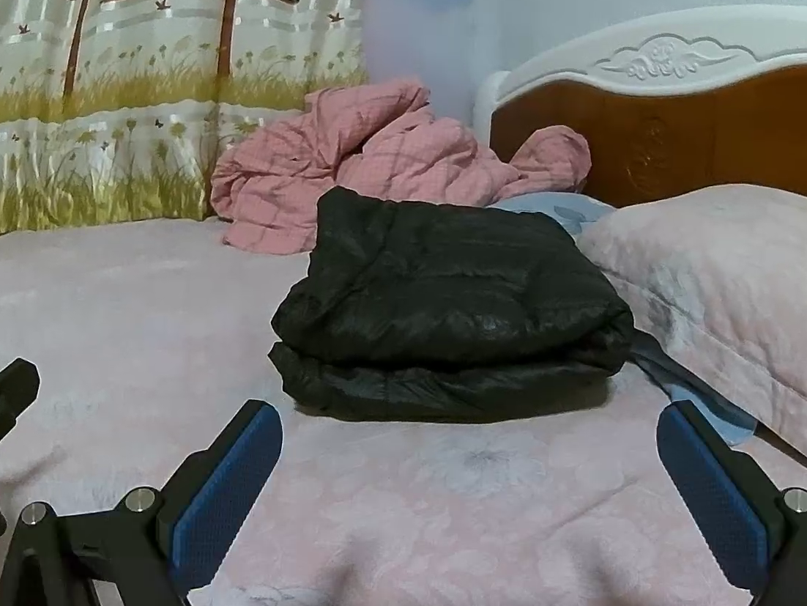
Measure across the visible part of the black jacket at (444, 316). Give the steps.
True size ≈ 26.2 cm
Endpoints: (286, 296), (632, 341)
Size in pixels = √((632 − 286)² + (341 − 296)²) = 349 px
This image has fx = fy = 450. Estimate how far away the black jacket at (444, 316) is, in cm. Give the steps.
Distance = focal length × true size / size in pixels = 450 × 26.2 / 349 = 33.8 cm
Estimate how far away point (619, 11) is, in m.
0.94
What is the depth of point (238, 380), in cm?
36.1
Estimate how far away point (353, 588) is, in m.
0.17
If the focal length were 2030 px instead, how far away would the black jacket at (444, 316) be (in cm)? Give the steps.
Distance = focal length × true size / size in pixels = 2030 × 26.2 / 349 = 152.4 cm
